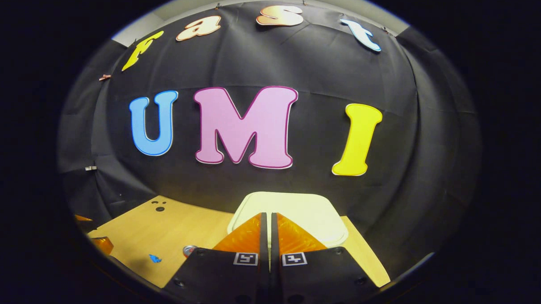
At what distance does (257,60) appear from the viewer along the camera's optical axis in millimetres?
379

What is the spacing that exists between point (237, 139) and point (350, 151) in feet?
1.265

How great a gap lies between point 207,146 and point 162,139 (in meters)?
0.222

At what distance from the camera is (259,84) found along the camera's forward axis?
0.404m

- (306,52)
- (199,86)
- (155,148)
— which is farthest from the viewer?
(155,148)

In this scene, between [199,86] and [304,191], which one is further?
[304,191]

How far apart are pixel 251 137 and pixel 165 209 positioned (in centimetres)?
66.1

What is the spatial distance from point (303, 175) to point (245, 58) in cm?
50.4

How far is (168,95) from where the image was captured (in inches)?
16.24

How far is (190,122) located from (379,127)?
0.685 metres

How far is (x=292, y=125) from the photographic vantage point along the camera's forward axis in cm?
43.6

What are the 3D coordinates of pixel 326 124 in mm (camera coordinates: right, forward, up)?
(179, 426, 98)

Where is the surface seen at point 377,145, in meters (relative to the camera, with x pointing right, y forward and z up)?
(0.399, 0.425, 0.027)

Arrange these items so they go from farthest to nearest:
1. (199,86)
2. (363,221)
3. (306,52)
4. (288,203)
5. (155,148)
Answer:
(363,221), (155,148), (199,86), (306,52), (288,203)

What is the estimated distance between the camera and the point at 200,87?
1.353 feet

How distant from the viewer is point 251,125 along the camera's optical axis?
441mm

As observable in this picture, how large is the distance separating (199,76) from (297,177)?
1.799ft

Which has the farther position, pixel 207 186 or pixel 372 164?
pixel 207 186

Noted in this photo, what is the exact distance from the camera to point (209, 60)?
0.381m

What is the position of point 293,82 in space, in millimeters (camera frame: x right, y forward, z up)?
(72, 395, 246)

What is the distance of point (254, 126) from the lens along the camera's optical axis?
44.2 centimetres

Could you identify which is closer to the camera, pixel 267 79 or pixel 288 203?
pixel 288 203

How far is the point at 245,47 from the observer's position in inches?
14.33
